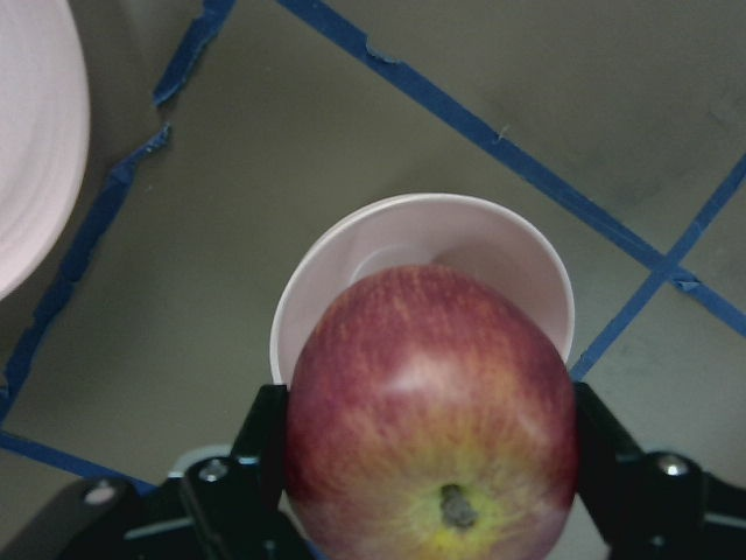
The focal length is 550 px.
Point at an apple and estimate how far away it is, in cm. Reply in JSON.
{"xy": [434, 443], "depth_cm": 10.8}
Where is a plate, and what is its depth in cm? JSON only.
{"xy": [44, 107], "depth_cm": 19.7}
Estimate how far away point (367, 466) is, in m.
0.109
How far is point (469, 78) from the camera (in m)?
0.230
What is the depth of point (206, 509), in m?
0.094
